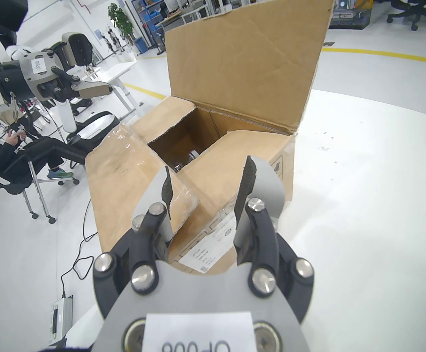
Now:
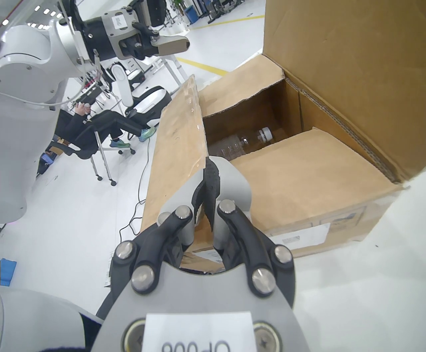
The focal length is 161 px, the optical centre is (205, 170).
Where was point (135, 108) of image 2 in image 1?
[78, 134]
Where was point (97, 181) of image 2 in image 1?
[31, 220]
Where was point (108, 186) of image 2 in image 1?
[46, 224]
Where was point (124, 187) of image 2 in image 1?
[65, 224]
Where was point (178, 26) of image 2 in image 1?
[128, 54]
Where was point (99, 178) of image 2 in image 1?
[34, 216]
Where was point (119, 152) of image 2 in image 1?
[60, 183]
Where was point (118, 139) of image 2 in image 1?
[58, 169]
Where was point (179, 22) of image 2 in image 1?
[129, 51]
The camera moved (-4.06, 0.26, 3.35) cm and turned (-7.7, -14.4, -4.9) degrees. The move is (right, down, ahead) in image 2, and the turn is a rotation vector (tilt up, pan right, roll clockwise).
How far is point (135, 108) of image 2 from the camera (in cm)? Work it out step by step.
In image 1: (78, 134)
Lens distortion: small
Corrected for the turn = (78, 134) rotated by (7.7, 14.4, 4.9) degrees = (134, 109)
Disparity in x = 134 - 135 = -1 px, too small to triangulate
Depth by eye ≈ 215.2 cm
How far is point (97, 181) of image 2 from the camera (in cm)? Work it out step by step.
In image 1: (31, 220)
Lens distortion: too large to triangulate
Depth by eye ≈ 220.8 cm
